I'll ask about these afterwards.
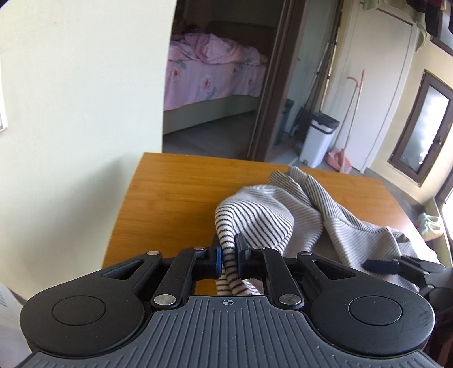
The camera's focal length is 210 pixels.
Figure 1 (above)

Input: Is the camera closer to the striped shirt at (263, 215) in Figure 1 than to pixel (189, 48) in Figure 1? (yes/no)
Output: yes
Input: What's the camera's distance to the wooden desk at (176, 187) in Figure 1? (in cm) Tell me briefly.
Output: I'd say 29.4 cm.
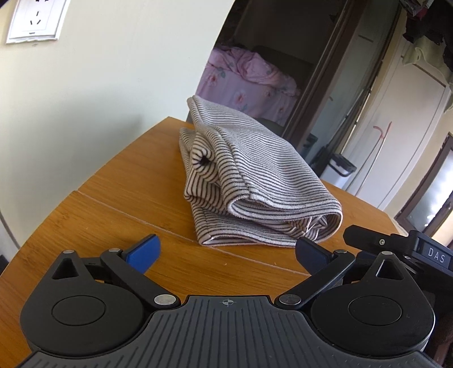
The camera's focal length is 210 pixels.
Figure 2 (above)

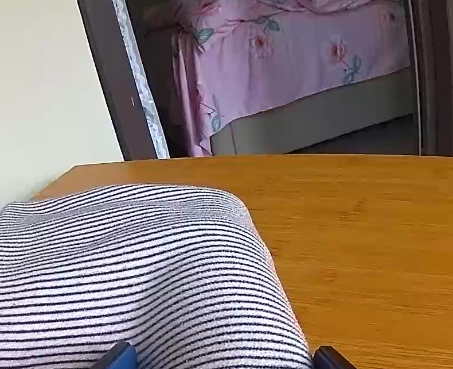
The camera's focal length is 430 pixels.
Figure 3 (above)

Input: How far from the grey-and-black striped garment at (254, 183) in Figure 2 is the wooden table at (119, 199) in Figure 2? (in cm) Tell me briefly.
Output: 11.9 cm
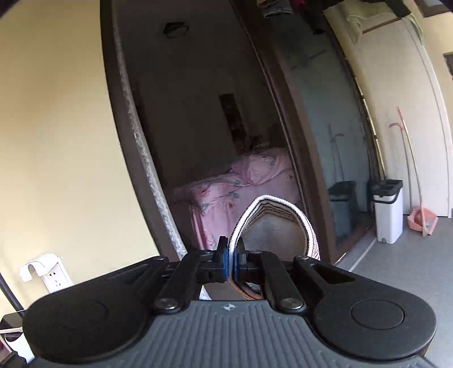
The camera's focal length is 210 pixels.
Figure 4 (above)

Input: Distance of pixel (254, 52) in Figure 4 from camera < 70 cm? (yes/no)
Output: no
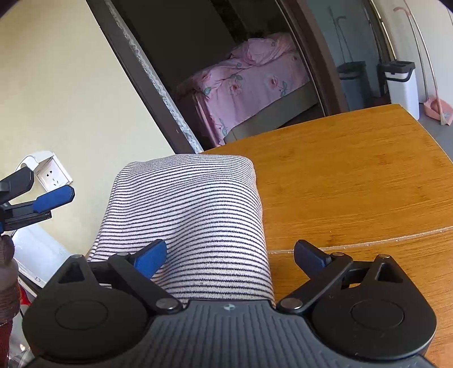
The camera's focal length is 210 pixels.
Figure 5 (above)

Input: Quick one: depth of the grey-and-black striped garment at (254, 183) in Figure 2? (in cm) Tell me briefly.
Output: Somewhere near 15.2 cm.
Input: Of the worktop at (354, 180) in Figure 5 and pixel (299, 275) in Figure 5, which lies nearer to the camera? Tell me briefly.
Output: I'd say pixel (299, 275) in Figure 5.
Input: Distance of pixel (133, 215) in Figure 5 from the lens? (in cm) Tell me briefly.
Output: The depth is 15.6 cm.
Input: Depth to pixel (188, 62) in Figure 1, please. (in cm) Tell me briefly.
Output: I'd estimate 111.1 cm.
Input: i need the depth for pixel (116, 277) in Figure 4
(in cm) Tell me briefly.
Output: Maybe 6.7 cm.
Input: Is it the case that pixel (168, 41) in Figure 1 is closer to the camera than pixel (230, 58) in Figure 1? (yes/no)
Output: yes
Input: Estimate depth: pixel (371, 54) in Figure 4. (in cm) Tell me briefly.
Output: It's roughly 103.3 cm from the lens.
